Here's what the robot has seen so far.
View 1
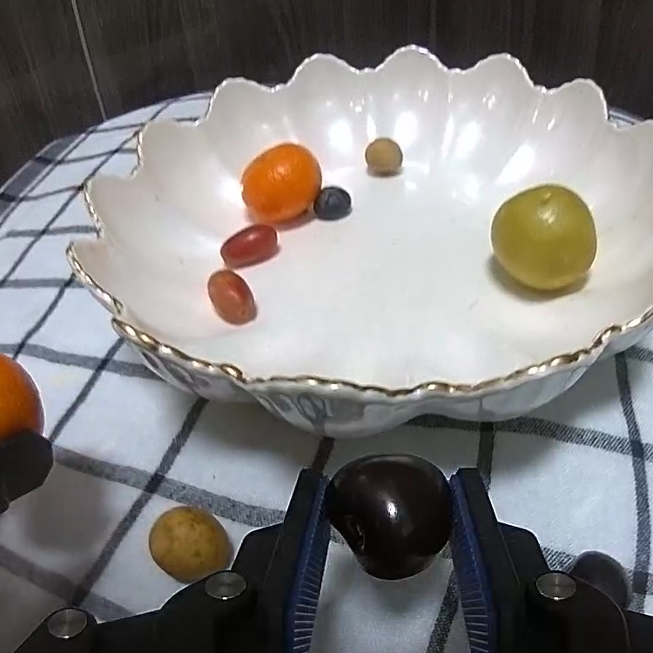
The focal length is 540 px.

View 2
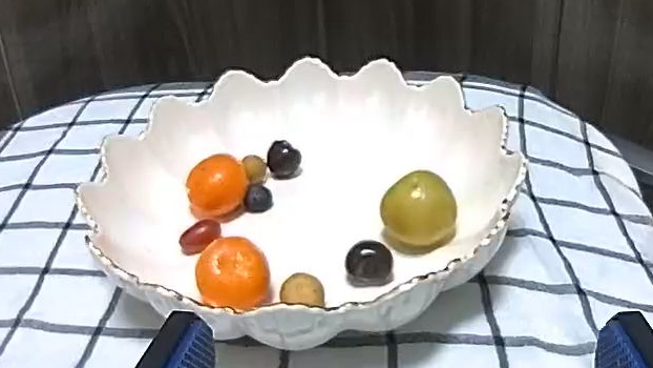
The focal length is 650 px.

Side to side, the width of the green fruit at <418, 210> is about 48 millimetres.
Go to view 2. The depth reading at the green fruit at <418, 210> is 391 millimetres.
